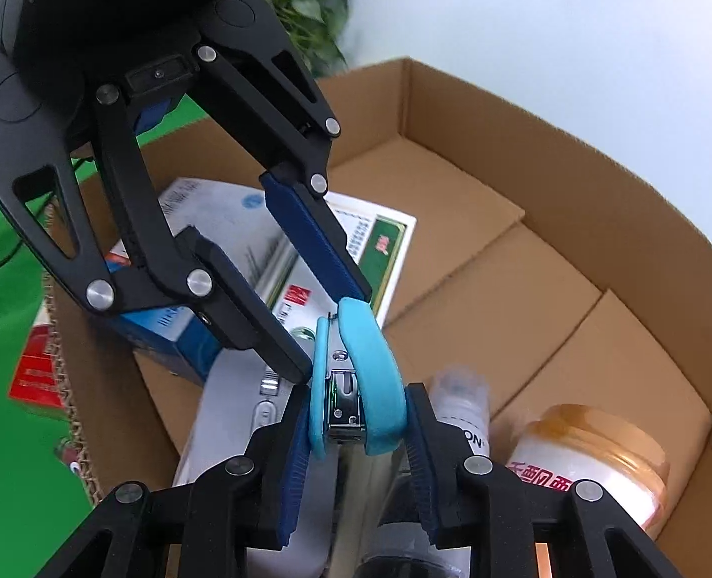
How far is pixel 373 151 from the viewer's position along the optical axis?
32.7 centimetres

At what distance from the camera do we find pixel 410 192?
0.295 metres

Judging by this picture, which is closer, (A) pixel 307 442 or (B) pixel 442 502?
(B) pixel 442 502

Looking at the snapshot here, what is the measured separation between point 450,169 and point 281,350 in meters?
0.303

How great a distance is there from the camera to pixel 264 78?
0.089 meters

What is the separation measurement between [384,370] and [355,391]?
1.4 centimetres

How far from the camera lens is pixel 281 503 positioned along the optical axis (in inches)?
2.27

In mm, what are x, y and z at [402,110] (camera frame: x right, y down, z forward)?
(54, -209, 315)

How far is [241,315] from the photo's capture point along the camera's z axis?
0.098 metres

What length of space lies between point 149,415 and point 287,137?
19.2 cm

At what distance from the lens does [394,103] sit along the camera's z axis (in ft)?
0.980

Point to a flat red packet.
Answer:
(37, 369)

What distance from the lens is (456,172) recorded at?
1.063ft

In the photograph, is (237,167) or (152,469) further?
(237,167)

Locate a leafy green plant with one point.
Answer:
[307,14]

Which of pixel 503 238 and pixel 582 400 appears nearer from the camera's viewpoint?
pixel 582 400

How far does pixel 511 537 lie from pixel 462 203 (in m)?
0.298

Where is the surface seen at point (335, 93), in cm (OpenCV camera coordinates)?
(-1.8, -17.6, 23.8)

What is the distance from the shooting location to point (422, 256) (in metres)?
0.251
